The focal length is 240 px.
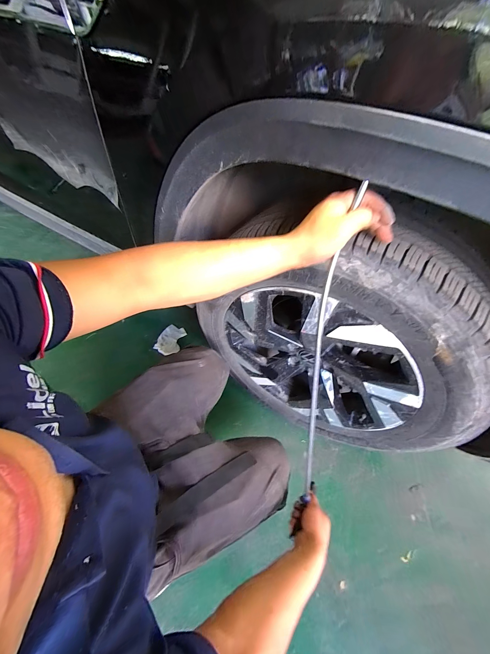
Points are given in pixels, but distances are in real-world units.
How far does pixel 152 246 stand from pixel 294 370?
534 millimetres

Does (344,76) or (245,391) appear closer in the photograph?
(344,76)

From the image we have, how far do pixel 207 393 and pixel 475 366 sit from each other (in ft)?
1.75

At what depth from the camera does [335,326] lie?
0.50 meters

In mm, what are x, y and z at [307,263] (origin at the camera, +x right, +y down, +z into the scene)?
(92, -94, 364)

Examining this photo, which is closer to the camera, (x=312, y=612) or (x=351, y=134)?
(x=351, y=134)

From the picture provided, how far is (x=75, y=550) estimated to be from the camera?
0.17m

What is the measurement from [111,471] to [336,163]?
0.45 meters

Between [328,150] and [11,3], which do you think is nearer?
[328,150]

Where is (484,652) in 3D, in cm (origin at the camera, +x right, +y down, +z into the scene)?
(59.4, 80.8, 60.7)

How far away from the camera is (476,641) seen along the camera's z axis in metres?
0.62

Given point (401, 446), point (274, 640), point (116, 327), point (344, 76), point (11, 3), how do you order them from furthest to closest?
1. point (116, 327)
2. point (401, 446)
3. point (11, 3)
4. point (274, 640)
5. point (344, 76)

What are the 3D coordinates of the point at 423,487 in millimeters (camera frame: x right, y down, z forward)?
(597, 537, 817)

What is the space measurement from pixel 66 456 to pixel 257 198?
2.807ft

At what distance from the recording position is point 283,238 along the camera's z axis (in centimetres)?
34.5

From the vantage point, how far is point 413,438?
579mm

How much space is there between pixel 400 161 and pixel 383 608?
1.02 m

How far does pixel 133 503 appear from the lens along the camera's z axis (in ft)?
0.94

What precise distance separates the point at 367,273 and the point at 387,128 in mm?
184

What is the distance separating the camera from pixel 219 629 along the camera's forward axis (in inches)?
13.51

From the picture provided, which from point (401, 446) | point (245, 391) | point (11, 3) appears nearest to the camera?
point (11, 3)

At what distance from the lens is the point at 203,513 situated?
45.7 cm

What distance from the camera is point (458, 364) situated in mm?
395
